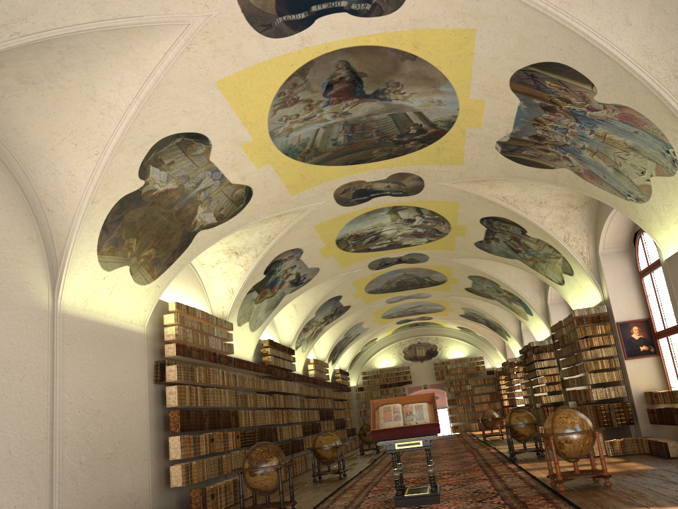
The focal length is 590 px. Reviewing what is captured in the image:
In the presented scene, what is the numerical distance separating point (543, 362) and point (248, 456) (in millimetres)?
15325

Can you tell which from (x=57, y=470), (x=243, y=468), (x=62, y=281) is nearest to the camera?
(x=57, y=470)

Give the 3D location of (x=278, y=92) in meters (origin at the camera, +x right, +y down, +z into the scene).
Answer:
(-1.08, -3.09, 10.44)

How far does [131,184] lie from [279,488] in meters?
6.25

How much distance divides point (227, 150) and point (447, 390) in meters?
31.8

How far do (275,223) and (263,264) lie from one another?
1.85m

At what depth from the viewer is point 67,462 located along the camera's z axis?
31.9 ft

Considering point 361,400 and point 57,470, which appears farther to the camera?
point 361,400

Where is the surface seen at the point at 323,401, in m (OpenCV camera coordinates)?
(-0.78, 6.80, 29.61)

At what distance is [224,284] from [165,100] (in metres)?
8.62

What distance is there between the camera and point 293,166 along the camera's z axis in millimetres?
13239

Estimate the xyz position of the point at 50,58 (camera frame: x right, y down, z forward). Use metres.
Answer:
(-3.94, -2.83, 8.01)

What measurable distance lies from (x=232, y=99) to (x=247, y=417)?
409 inches

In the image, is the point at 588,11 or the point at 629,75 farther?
the point at 629,75

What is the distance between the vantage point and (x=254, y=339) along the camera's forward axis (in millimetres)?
20583

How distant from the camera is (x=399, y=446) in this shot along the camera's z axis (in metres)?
10.8

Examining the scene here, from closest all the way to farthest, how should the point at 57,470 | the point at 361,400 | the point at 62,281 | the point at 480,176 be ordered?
the point at 57,470, the point at 62,281, the point at 480,176, the point at 361,400

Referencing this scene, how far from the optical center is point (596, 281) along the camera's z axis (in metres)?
16.3

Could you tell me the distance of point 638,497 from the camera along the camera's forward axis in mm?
9004

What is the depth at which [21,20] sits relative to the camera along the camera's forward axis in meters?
6.93

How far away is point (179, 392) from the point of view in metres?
13.2

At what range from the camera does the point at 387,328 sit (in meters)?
39.0
